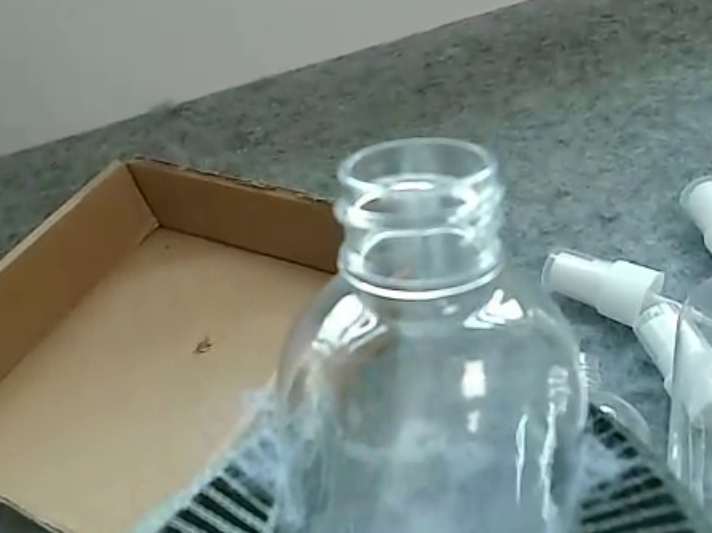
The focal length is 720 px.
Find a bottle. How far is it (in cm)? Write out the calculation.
Position in the image: (431, 399)
Opposite edges: (284, 417), (583, 417)
Size in the image = 583 - 284 = 299 px
Actual size: about 4.5 cm
Depth = focal length * actual size / size in the image = 720 * 4.5 / 299 = 10.8 cm
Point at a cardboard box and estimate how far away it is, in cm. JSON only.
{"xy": [80, 383], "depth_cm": 30.2}
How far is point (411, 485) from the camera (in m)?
0.104
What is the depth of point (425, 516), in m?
0.104
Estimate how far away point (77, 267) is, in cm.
33.1
